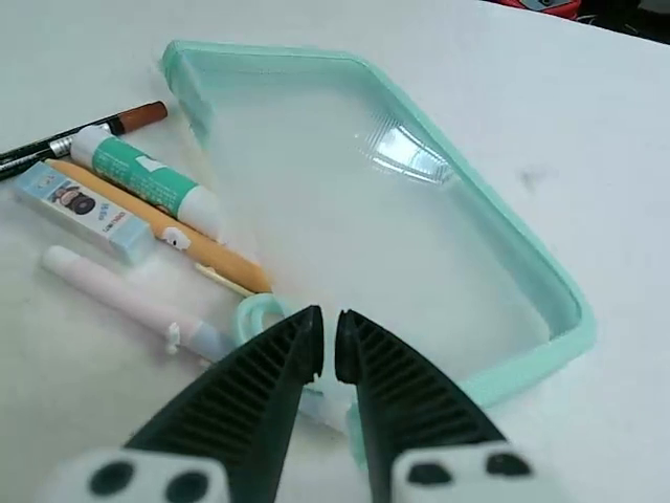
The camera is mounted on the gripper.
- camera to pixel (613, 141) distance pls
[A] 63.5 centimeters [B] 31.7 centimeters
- [B]
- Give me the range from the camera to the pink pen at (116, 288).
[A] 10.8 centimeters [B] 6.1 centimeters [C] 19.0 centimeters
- [C]
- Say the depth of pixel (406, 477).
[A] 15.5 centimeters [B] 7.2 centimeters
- [B]
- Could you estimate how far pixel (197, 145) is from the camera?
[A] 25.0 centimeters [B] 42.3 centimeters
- [A]
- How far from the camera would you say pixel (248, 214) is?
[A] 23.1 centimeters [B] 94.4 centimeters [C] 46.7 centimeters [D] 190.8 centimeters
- [A]
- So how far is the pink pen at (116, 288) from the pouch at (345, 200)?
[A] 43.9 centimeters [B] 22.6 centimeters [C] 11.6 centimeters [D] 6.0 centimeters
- [C]
